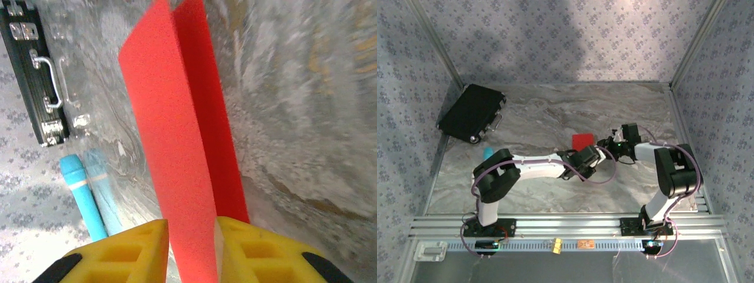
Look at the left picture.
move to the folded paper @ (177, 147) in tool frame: Left 1 cm / up 1 cm / forward 6 cm.
